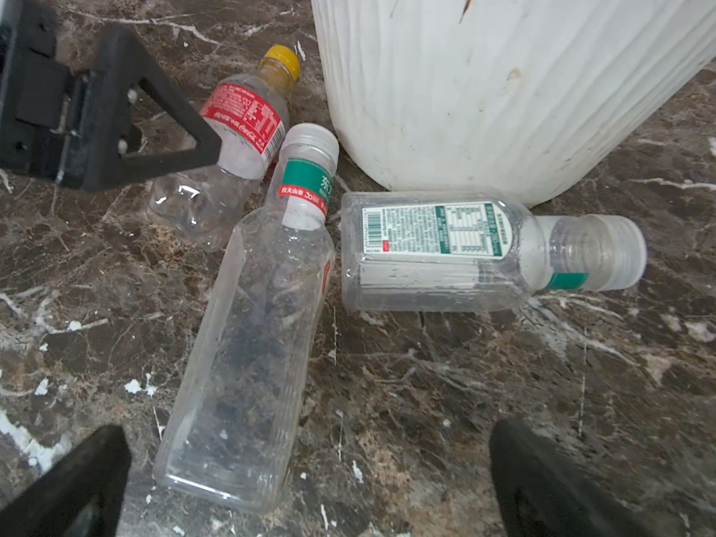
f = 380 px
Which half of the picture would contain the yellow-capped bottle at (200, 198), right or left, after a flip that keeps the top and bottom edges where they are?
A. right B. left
A. right

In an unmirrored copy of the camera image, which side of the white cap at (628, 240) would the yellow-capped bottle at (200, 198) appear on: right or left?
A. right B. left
B. left

